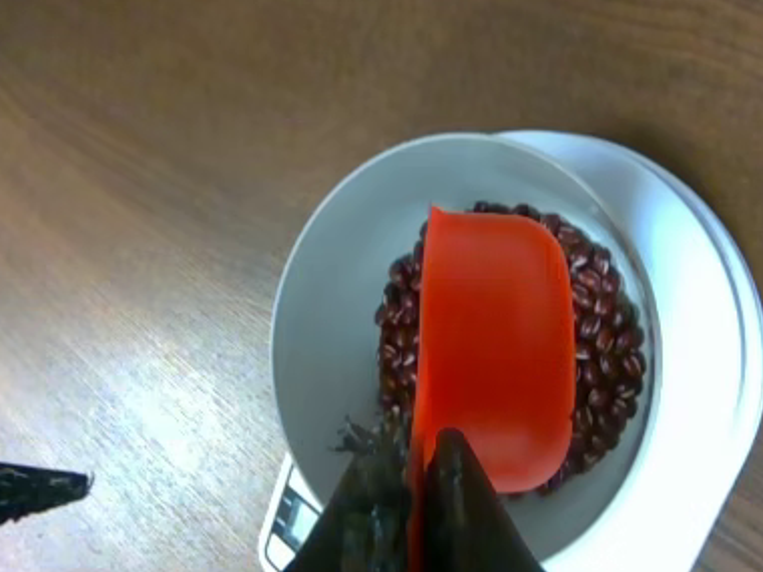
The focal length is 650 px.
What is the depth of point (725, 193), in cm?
22.4
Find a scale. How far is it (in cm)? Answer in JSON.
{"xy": [657, 520], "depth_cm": 18.9}
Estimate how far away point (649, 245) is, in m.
0.195
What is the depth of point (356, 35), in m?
0.320
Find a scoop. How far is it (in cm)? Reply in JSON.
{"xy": [496, 330], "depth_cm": 11.1}
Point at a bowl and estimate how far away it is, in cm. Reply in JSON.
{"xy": [446, 171], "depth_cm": 20.1}
